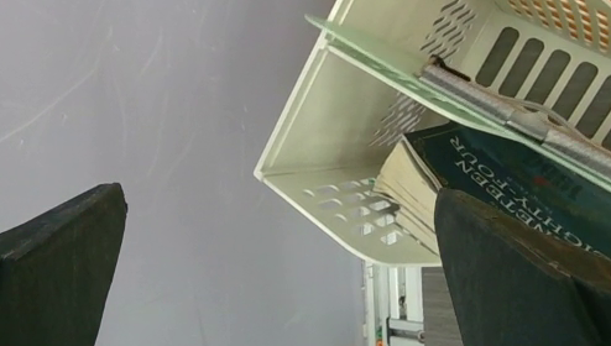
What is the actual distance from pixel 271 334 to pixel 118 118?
0.242 m

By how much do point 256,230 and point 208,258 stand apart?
6.4 centimetres

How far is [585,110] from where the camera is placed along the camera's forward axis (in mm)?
450

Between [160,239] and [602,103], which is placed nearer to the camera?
[160,239]

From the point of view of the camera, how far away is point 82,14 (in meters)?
0.295

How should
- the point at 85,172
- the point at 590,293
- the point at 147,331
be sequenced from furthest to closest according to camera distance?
1. the point at 147,331
2. the point at 85,172
3. the point at 590,293

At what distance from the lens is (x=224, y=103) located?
411 mm

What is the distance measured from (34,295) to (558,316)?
8.9 cm

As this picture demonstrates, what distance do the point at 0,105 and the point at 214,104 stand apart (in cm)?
16.7

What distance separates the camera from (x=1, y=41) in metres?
0.254

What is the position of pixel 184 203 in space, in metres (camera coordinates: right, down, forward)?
(-0.085, 0.021, 0.374)

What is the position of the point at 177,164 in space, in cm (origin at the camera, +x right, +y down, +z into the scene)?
(-8.9, -0.6, 36.7)

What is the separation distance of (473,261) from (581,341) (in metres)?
0.044

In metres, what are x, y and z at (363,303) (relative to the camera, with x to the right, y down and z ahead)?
(0.063, 0.143, 0.609)

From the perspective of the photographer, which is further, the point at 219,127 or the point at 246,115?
the point at 246,115

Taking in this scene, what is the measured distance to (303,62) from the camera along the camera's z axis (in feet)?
1.682

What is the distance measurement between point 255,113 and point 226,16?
83 mm

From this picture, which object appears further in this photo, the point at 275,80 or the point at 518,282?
the point at 275,80

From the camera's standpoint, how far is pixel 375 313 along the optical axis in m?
0.599

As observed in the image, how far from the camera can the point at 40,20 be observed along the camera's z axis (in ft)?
0.891

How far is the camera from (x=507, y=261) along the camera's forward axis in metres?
0.103

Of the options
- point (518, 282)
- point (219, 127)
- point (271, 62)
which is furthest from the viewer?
point (271, 62)

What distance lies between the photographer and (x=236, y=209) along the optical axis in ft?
1.396
